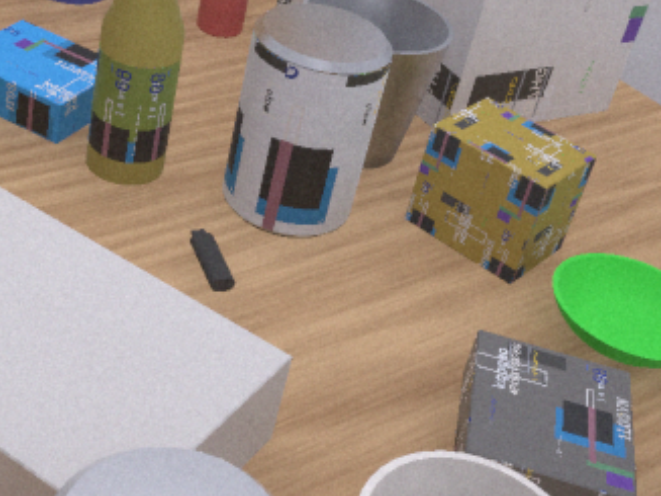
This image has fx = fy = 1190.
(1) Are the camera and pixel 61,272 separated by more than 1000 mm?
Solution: no
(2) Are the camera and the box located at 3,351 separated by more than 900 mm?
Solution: no
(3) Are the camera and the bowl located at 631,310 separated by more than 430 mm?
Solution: yes
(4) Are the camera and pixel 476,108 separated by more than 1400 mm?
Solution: no
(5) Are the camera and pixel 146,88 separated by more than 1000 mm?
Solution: no
